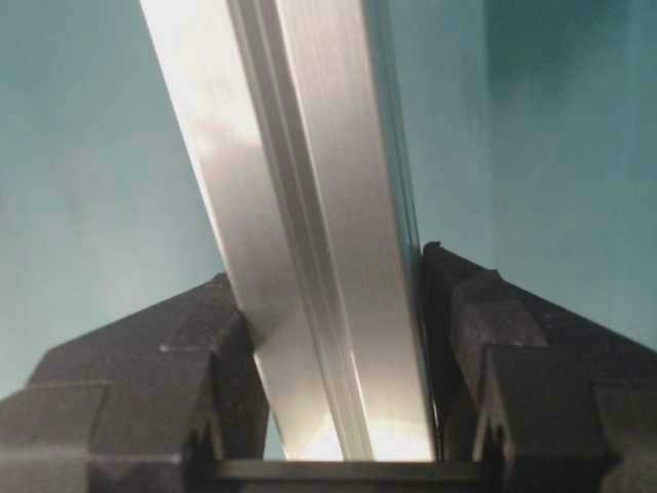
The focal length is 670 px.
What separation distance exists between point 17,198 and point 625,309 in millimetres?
295

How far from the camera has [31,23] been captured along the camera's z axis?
11.13 inches

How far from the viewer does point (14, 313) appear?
0.364 meters

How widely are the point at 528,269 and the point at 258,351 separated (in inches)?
8.48

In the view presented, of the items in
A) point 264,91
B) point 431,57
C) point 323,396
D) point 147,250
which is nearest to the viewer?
point 264,91

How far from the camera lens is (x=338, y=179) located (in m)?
0.101

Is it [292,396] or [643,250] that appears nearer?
[292,396]

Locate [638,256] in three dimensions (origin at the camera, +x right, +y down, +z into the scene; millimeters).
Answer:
(139, 0, 296)

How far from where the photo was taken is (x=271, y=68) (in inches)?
3.74

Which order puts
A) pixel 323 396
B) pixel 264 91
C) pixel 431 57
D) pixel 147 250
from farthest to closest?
pixel 147 250 → pixel 431 57 → pixel 323 396 → pixel 264 91

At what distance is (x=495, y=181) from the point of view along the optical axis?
28.6 cm

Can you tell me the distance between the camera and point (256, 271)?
0.358ft

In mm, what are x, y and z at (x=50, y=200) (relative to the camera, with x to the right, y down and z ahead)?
(-134, -27, 327)

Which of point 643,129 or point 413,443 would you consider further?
point 643,129

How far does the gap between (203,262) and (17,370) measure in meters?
0.143

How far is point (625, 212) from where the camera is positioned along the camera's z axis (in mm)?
287

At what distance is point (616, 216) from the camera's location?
28.8 cm

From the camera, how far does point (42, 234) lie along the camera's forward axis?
337mm

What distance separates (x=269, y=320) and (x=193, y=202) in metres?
0.212

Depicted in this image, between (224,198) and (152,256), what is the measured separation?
24.0cm

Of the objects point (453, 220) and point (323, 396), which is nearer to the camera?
point (323, 396)

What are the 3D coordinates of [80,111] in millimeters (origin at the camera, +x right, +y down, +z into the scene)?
(-110, -66, 302)
